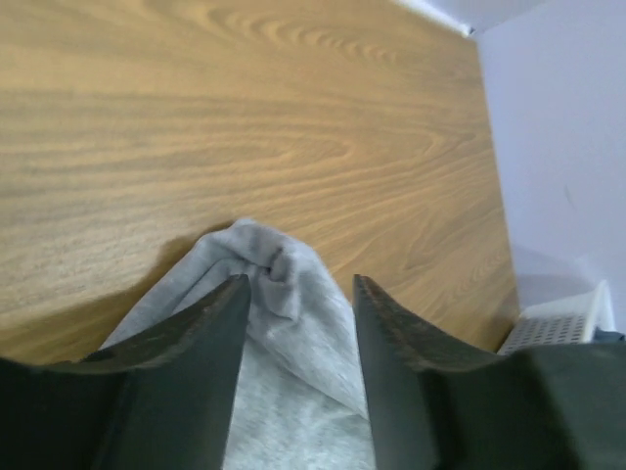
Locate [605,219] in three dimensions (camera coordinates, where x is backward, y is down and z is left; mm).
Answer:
(-516, -28, -396)

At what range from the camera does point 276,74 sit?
23.6 centimetres

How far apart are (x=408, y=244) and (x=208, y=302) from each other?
257 mm

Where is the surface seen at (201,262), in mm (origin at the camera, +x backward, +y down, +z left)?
(-186, 11, 56)

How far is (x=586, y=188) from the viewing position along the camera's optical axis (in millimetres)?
521

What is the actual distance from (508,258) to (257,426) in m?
0.474

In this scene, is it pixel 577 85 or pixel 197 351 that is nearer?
pixel 197 351

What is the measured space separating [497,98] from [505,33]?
86 mm

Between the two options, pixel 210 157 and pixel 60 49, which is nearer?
pixel 60 49

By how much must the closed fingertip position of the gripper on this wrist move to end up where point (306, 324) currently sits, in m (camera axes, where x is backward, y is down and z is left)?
(-0.033, 0.024, -0.002)

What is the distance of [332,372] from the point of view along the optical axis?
0.194 m

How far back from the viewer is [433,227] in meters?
0.380

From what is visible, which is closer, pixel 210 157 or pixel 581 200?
pixel 210 157

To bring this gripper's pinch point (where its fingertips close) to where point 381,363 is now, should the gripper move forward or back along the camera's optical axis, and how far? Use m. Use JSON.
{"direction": "back", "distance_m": 0.062}

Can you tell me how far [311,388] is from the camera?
0.719 feet

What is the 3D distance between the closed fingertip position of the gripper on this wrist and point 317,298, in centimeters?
3.9

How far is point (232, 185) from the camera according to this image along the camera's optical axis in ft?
0.671

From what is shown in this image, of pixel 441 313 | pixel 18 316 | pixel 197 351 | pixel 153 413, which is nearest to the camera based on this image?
pixel 153 413

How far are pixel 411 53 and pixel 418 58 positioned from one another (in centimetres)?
1.4

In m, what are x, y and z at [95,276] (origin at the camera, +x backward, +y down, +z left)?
(-0.151, 0.014, 0.088)

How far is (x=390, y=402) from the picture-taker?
79 millimetres

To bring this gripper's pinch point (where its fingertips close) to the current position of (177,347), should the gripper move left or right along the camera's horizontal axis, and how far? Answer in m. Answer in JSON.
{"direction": "left", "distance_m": 0.023}

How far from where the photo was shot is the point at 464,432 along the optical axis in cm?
5.0

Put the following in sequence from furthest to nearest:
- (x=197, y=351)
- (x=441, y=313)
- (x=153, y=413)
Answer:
(x=441, y=313)
(x=197, y=351)
(x=153, y=413)

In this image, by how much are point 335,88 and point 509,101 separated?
1.300ft

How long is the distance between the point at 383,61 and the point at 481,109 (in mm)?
251

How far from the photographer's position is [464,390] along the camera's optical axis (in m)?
0.045
